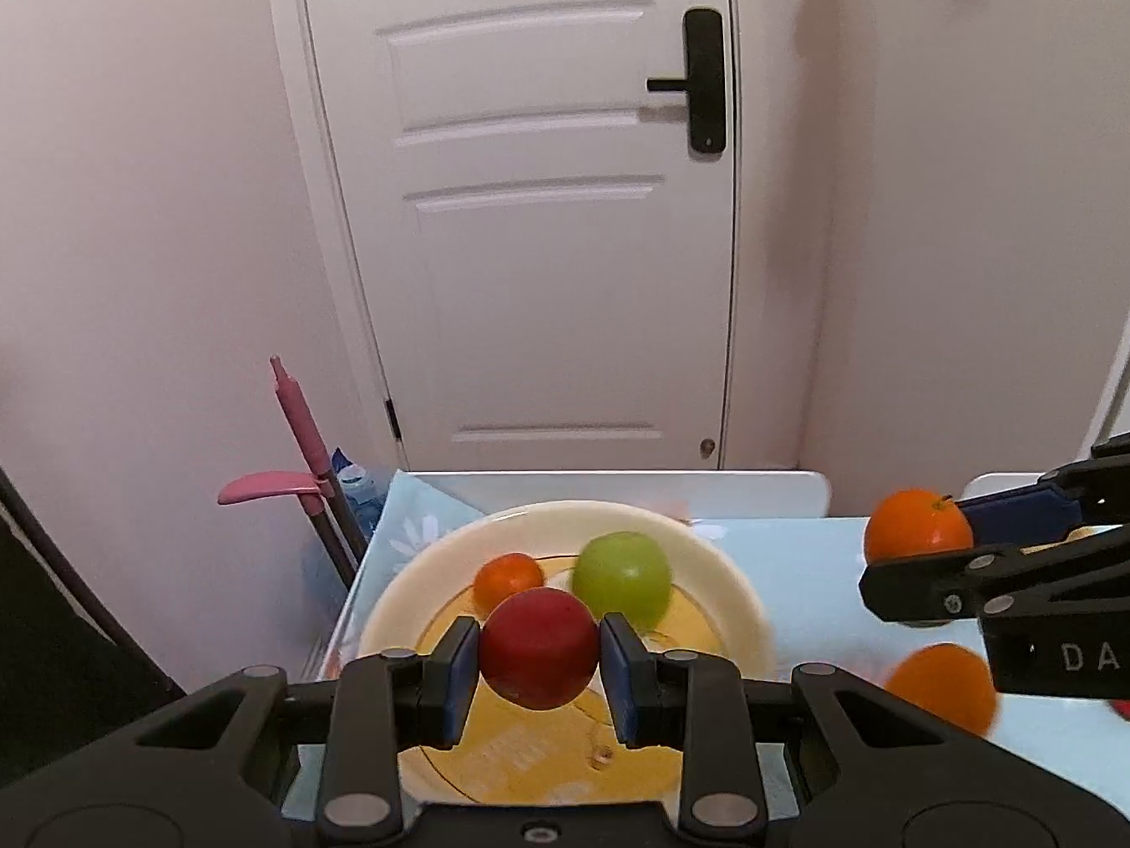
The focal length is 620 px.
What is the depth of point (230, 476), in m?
0.908
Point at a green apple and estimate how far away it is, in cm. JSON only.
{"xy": [622, 577], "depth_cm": 29.9}
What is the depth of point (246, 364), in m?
0.937
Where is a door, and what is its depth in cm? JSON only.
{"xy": [542, 185], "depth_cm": 105.7}
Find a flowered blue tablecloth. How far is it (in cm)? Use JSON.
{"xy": [817, 563], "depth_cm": 34.7}
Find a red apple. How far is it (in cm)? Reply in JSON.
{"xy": [539, 645], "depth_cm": 14.2}
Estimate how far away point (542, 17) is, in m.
0.847
